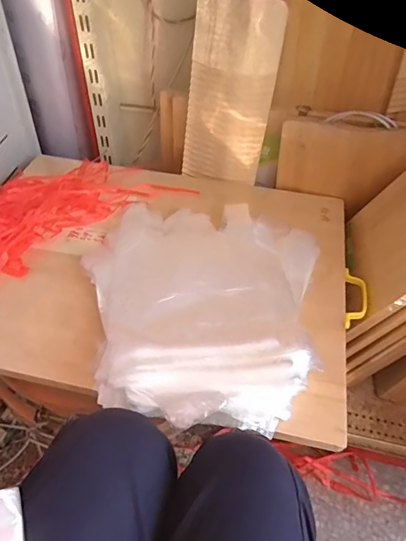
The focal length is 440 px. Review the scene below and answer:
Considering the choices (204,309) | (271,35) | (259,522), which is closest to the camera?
(259,522)

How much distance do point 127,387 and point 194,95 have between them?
1.853 ft

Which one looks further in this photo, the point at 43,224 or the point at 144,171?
the point at 144,171

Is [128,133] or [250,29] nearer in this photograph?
[250,29]

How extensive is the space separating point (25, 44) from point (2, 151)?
22.0cm

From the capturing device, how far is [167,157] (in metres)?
0.939

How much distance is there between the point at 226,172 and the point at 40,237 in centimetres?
38.8

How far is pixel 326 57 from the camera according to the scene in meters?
0.806

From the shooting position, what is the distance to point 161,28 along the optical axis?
85.1cm

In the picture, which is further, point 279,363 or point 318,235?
point 318,235

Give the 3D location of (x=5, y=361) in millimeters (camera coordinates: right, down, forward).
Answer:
(-274, 127, 614)

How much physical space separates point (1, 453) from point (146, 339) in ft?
1.750

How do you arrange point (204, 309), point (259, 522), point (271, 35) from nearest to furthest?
point (259, 522) → point (204, 309) → point (271, 35)

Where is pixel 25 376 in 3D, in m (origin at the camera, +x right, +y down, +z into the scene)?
(-0.239, 0.142, 0.595)

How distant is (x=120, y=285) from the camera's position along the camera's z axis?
0.666m

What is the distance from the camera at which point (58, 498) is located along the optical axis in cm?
40.7

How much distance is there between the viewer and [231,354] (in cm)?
55.5

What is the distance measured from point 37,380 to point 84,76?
639 mm

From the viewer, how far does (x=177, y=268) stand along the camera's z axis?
68.8 centimetres

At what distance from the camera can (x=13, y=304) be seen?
676 millimetres

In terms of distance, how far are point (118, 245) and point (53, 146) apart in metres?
0.442

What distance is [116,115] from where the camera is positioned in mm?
981

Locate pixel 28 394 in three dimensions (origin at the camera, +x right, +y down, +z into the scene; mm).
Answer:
(-249, 177, 632)
